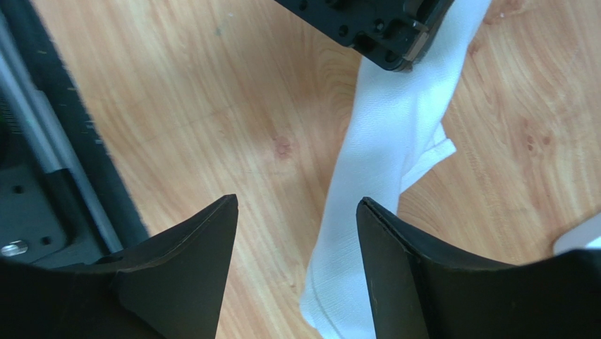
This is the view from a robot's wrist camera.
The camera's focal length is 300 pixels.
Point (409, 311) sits 7.7 cm from the camera.
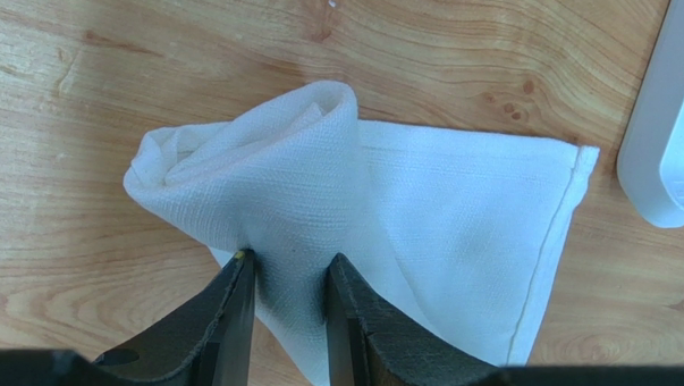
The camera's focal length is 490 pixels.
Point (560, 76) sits 20.0 cm from the camera.
